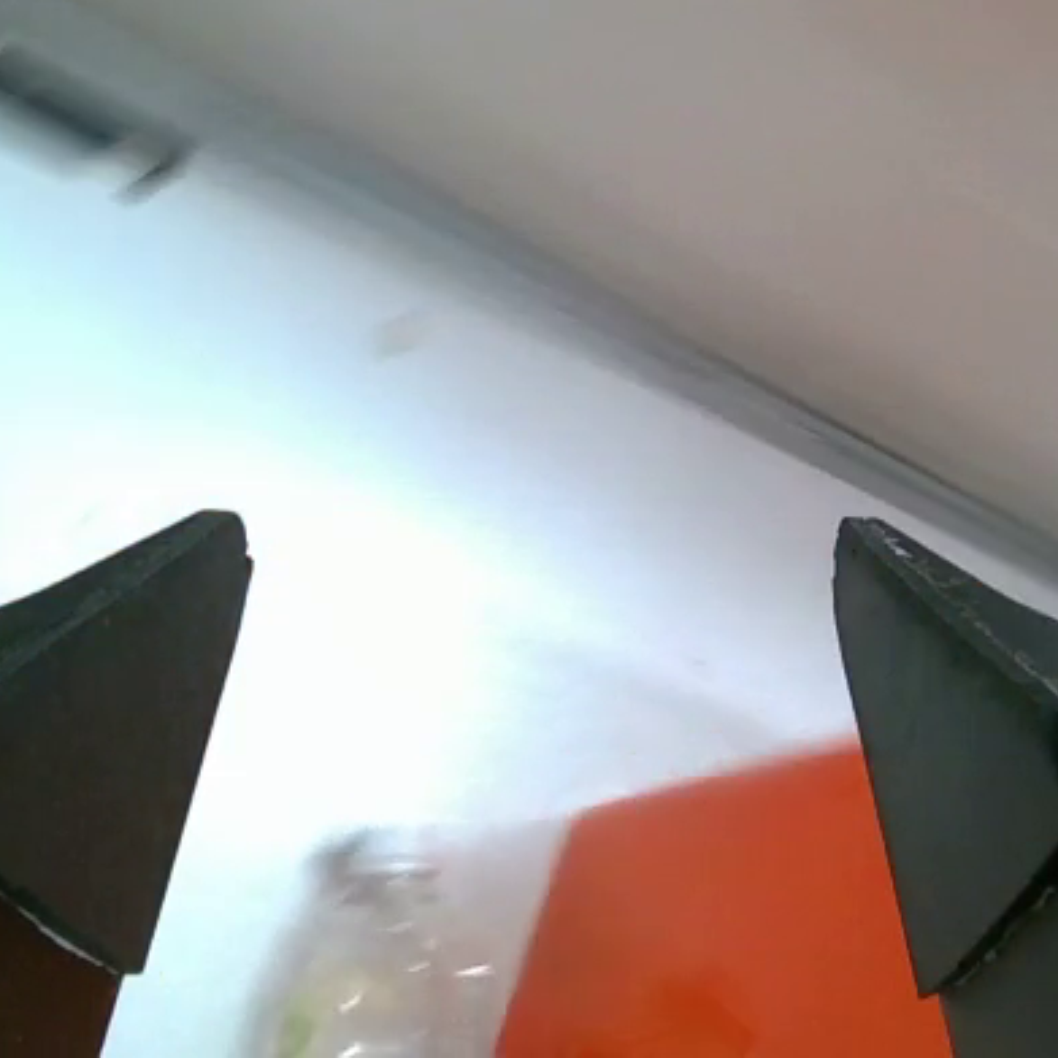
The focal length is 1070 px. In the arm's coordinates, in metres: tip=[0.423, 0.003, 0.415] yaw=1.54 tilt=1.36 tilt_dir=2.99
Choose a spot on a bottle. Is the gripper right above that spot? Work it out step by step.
Bottle: at (385, 989)
Where the gripper would land: (120, 796)
Error right in the image ≈ 0.104 m
Error up in the image ≈ -0.074 m
Image right, in the arm's axes = (cos(yaw), sin(yaw)) = (cos(1.54), sin(1.54)) = (0.031, 1.000)
Image up, in the arm's axes = (-sin(yaw), cos(yaw)) = (-1.000, 0.031)
Move = error right × image right + error up × image up = 0.104 × (0.031, 1.000) + (-0.074) × (-1.000, 0.031) = (0.077, 0.102) m
New position = tip + move = (0.423, 0.003) + (0.077, 0.102) = (0.500, 0.105) m
Distance to move = √(0.077² + 0.102²) = 0.128 m
Lined up (within 0.02 m)? 0.128 ≥ 0.02, so no
